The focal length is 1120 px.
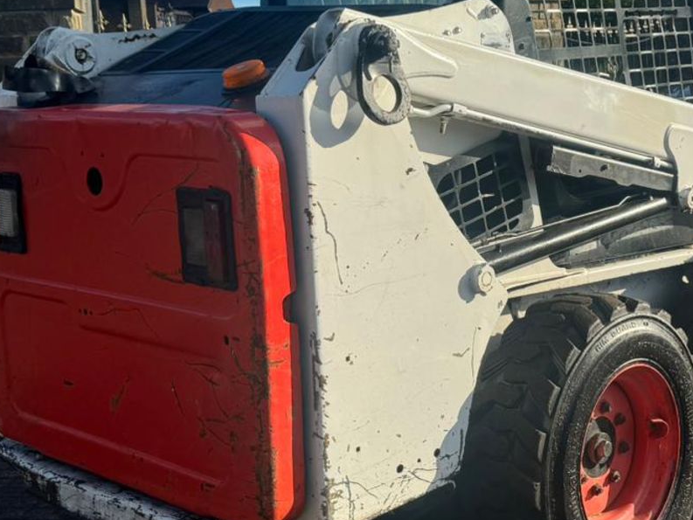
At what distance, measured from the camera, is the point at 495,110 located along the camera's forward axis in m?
3.15

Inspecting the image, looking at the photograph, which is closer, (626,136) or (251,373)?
(251,373)

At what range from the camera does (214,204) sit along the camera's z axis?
9.16ft

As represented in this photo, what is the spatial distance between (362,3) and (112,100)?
1033 mm

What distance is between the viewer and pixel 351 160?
2.82 meters

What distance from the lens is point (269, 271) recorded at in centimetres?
274

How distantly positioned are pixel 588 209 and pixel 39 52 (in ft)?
6.17

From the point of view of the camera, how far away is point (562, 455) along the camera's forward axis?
124 inches

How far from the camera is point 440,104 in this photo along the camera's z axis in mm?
3008

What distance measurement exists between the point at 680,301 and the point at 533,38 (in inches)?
45.9

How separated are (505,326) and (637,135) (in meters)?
0.82

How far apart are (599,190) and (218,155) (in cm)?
149

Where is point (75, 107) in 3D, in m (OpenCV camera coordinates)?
(-0.79, -0.45, 3.43)

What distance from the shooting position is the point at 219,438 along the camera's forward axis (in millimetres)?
2952

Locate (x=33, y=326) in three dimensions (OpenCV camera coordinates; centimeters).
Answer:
(-94, 20, 362)

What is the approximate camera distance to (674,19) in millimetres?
4251

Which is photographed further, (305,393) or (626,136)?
(626,136)

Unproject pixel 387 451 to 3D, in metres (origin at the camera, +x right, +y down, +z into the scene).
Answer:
(0.11, 0.50, 2.97)

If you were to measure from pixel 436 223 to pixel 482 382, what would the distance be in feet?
1.67

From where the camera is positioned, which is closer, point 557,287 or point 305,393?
point 305,393

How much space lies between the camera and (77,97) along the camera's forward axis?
3709mm
